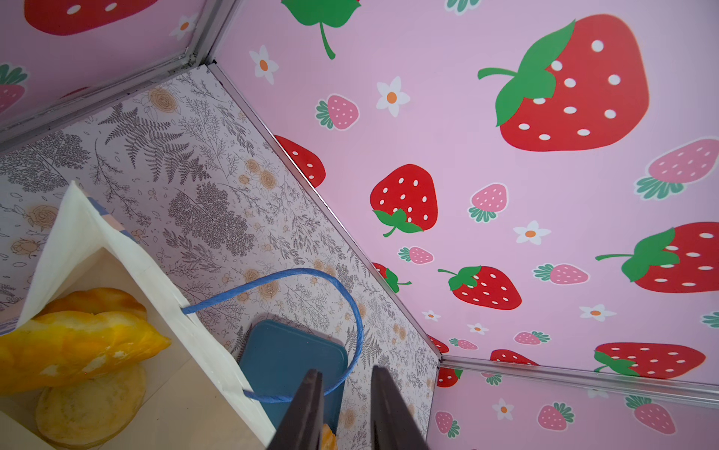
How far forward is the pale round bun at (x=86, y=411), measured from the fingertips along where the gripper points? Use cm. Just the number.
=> 9.5
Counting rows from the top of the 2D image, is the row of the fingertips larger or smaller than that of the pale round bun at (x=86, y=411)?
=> smaller
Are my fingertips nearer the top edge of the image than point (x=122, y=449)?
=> yes
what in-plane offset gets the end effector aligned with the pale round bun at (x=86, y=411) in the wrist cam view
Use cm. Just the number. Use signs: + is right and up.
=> -28.1, -18.9
